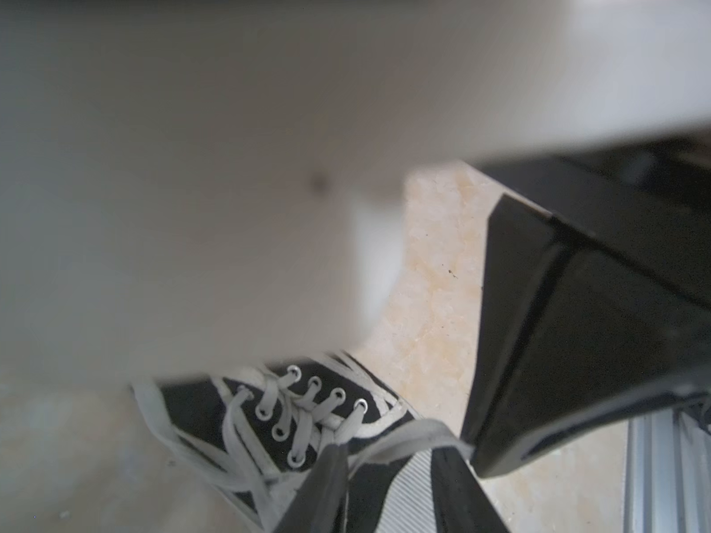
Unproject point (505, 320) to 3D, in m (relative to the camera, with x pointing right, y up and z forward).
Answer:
(0.036, -0.012, 0.068)

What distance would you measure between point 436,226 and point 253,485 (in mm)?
268

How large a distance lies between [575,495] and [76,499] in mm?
306

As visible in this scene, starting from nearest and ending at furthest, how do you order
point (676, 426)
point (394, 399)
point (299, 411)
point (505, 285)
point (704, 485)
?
point (505, 285) → point (299, 411) → point (394, 399) → point (704, 485) → point (676, 426)

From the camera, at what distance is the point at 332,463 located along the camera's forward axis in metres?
0.08

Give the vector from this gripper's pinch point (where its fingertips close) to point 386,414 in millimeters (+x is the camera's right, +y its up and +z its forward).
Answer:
(9, -20, 66)

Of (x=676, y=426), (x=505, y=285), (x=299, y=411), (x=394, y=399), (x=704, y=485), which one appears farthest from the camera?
(x=676, y=426)

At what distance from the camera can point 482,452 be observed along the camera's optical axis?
81mm

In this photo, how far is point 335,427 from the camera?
0.15 meters

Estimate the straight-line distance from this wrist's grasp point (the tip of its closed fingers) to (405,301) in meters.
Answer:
0.17

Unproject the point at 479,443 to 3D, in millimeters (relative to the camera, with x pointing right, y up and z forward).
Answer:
(36, -48, 81)

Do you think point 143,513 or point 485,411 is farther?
point 143,513

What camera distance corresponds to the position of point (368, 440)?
0.15m

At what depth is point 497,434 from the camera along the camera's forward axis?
74mm

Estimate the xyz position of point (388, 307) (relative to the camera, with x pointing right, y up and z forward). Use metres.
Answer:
(0.030, -0.034, 0.253)

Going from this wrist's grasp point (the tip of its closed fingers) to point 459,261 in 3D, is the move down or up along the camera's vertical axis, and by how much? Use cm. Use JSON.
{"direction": "up", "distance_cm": 5.9}

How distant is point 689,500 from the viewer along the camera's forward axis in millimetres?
212

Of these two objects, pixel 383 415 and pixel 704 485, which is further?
pixel 704 485

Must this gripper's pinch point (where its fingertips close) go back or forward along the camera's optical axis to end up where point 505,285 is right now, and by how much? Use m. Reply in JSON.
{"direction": "back", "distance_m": 0.025}

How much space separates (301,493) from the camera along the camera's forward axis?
68 millimetres

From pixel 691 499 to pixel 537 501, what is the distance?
0.508 ft

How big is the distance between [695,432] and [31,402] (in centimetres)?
51.0

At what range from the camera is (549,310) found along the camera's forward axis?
58 millimetres

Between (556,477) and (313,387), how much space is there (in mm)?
200

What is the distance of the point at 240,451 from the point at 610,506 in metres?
0.27

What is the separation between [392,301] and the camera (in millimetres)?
257

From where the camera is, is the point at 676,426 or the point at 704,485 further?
the point at 676,426
